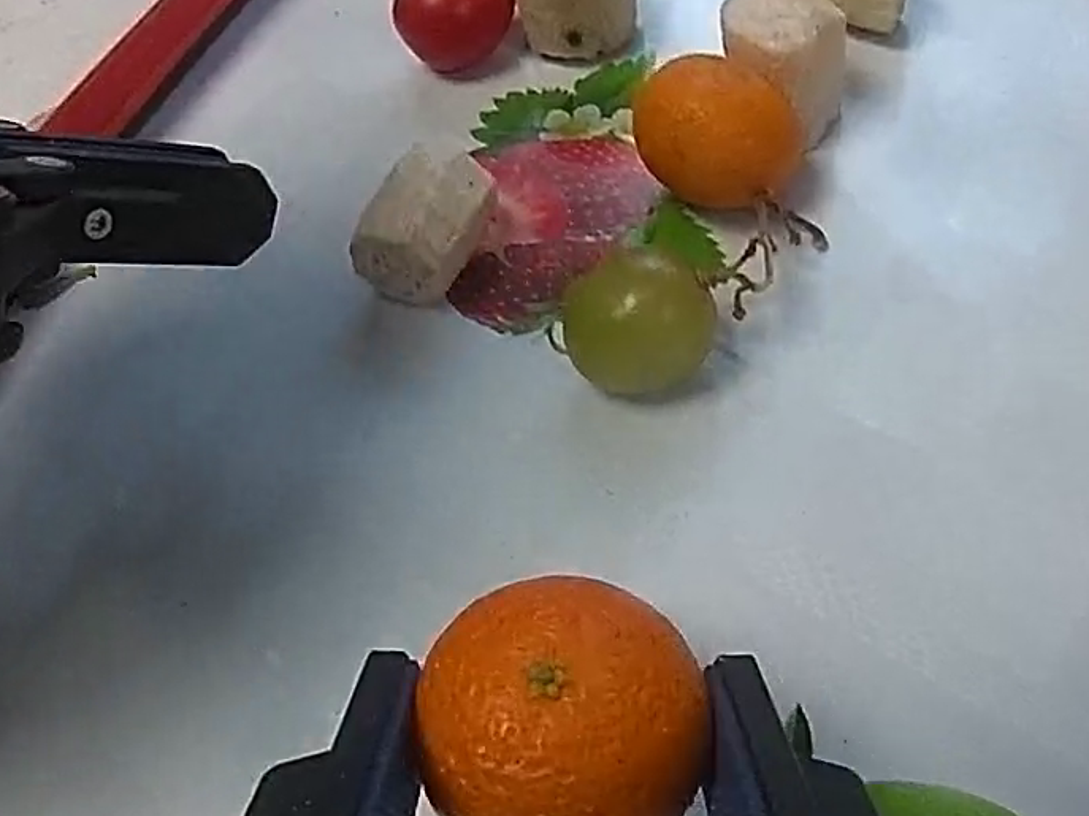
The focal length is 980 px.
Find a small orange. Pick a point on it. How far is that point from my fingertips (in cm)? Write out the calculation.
Where the fingertips would meet: pixel (561, 698), depth ≈ 12.9 cm
Small orange: pixel (560, 701), depth ≈ 10.3 cm
Forward = object depth - fingertip depth = 10.3 - 12.9 = -2.6 cm
Right of the fingertips ≈ 0.0 cm
Down from the fingertips ≈ -0.7 cm
Total distance = √(forward² + right² + down²) = √((-2.6)² + 0.0² + (-0.7)²) = 2.7 cm
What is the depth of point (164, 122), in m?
0.263
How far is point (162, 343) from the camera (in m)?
0.211
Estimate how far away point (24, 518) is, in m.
0.189
